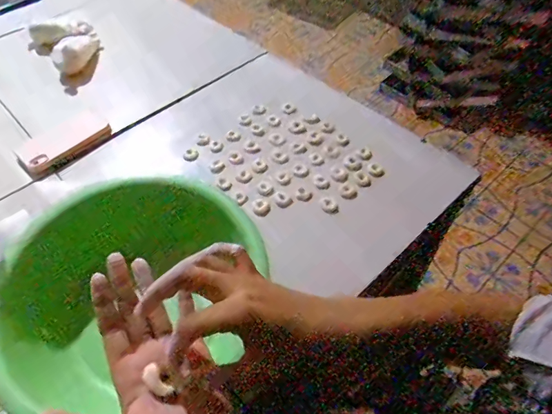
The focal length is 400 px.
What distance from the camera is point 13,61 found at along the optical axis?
2.508 feet

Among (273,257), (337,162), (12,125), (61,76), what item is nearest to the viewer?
(273,257)

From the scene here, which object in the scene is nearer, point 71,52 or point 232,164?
point 232,164

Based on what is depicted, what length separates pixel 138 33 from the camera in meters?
0.950

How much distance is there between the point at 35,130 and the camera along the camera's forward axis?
2.312 feet

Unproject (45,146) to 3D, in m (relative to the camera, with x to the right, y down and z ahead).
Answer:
(-0.397, -0.104, 0.675)

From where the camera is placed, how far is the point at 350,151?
0.651 metres

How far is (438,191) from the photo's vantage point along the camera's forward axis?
2.581 ft

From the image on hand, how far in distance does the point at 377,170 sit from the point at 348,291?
0.197 meters

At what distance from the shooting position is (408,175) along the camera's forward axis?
2.658 feet

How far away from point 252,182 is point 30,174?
37.1 centimetres

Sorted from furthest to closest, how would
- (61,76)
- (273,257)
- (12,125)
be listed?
1. (61,76)
2. (12,125)
3. (273,257)

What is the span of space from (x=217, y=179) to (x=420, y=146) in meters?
0.366

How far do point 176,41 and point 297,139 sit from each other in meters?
0.475

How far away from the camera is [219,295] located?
268 mm

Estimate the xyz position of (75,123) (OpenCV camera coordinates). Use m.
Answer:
(-0.369, -0.153, 0.725)

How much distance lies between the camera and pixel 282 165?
0.650 meters

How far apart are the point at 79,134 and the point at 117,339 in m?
0.529

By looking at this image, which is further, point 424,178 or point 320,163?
point 424,178

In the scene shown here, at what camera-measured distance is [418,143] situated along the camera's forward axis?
0.719 m

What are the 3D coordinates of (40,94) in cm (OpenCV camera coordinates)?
(-44.6, -21.3, 74.4)

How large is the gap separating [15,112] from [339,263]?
0.646 meters

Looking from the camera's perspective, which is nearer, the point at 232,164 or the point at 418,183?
the point at 232,164
